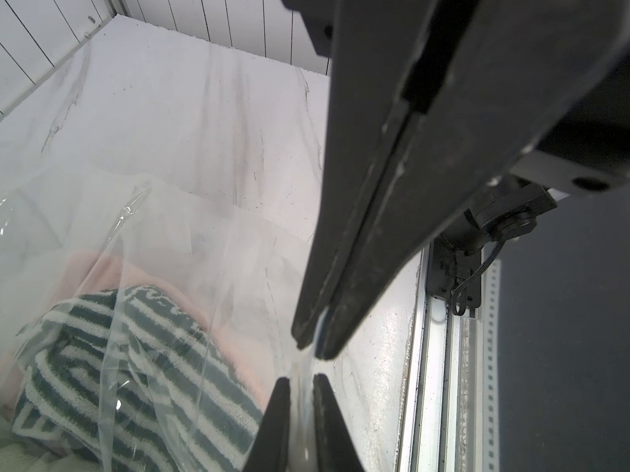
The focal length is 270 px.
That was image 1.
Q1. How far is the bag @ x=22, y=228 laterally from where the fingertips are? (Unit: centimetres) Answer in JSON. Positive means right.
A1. {"right_cm": -35.0}

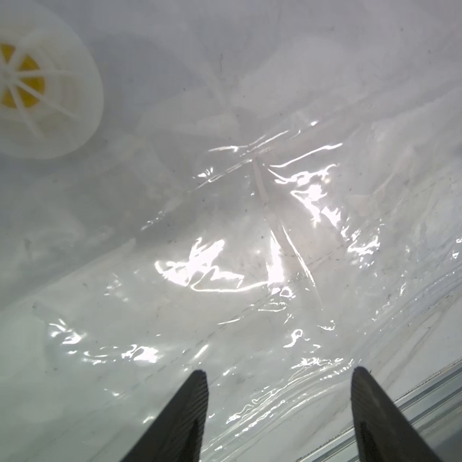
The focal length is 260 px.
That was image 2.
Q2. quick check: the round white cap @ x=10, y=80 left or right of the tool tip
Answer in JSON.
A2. {"estimate": "left"}

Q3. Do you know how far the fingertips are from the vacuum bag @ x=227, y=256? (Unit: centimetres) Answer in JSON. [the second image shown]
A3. {"estimate_cm": 7.2}

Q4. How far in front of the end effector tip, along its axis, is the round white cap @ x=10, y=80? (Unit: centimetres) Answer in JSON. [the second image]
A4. {"estimate_cm": 5.2}

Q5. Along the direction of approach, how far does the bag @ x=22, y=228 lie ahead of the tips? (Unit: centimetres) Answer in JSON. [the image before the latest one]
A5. {"estimate_cm": 25.3}

